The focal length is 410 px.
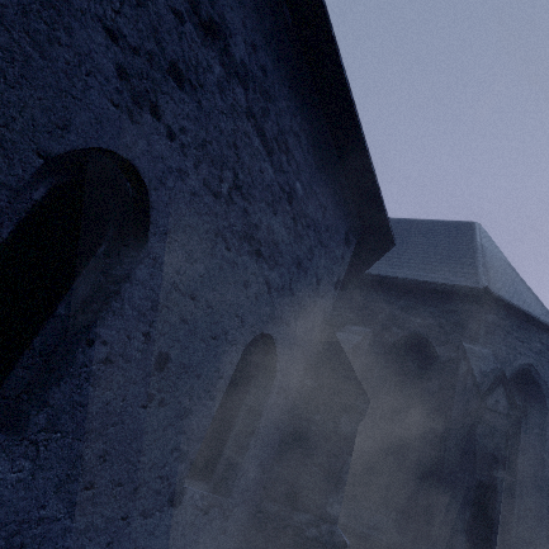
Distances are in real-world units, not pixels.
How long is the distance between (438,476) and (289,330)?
4064mm

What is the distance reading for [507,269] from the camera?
10756mm

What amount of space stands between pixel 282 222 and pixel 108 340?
277 cm

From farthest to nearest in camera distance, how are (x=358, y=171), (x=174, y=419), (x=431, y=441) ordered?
(x=431, y=441)
(x=358, y=171)
(x=174, y=419)

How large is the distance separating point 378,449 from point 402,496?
0.95 m

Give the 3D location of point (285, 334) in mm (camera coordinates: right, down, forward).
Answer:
(193, 860, 5812)

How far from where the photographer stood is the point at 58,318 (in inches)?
129

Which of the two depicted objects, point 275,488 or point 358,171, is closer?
point 275,488

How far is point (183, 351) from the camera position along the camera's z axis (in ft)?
13.5

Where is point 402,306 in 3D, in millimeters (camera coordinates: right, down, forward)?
(3050, 753, 9263)

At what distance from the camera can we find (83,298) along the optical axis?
342 cm

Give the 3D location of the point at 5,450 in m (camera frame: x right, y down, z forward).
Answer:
(-1.73, 1.16, 2.84)

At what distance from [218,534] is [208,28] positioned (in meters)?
5.53

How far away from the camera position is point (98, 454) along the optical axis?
342 centimetres

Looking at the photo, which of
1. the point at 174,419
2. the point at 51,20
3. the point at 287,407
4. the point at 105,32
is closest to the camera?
the point at 51,20

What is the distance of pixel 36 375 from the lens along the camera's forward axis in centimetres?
317

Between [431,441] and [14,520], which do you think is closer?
[14,520]

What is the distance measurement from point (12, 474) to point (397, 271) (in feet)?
28.0

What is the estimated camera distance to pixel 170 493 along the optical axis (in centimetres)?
415

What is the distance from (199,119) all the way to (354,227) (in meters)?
4.31

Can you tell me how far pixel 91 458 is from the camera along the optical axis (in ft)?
11.1

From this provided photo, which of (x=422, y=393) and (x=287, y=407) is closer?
(x=287, y=407)

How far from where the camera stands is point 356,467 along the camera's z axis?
7.79 m
